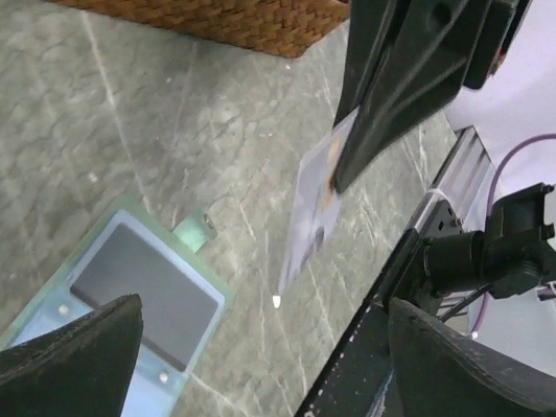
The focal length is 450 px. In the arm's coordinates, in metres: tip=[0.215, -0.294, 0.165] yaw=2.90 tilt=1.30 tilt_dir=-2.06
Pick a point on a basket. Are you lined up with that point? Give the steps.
Basket: pixel (272, 26)
Going straight down, the gripper lands at: (96, 344)
Gap right in the picture ≈ 0.085 m
Gap up in the picture ≈ 0.250 m
Picture right, in the arm's axes = (cos(yaw), sin(yaw)) = (cos(2.90), sin(2.90)) = (-0.971, 0.239)
Picture up, in the arm's axes = (-sin(yaw), cos(yaw)) = (-0.239, -0.971)
Move = gap right × picture right + gap up × picture up = 0.085 × (-0.971, 0.239) + 0.250 × (-0.239, -0.971) = (-0.142, -0.222) m
Target = tip + move = (0.215, -0.294) + (-0.142, -0.222) = (0.073, -0.516) m
Distance to move = √((-0.142)² + (-0.222)²) = 0.264 m
Lined up (within 0.02 m)? 0.264 ≥ 0.02, so no
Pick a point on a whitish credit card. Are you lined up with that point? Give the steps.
Whitish credit card: pixel (315, 203)
Going straight down, the gripper lands at: (96, 344)
Gap right in the picture ≈ 0.039 m
Gap up in the picture ≈ 0.054 m
Picture right, in the arm's axes = (cos(yaw), sin(yaw)) = (cos(2.90), sin(2.90)) = (-0.971, 0.239)
Picture up, in the arm's axes = (-sin(yaw), cos(yaw)) = (-0.239, -0.971)
Move = gap right × picture right + gap up × picture up = 0.039 × (-0.971, 0.239) + 0.054 × (-0.239, -0.971) = (-0.051, -0.043) m
Target = tip + move = (0.215, -0.294) + (-0.051, -0.043) = (0.164, -0.337) m
Distance to move = √((-0.051)² + (-0.043)²) = 0.067 m
Lined up (within 0.02 m)? 0.067 ≥ 0.02, so no
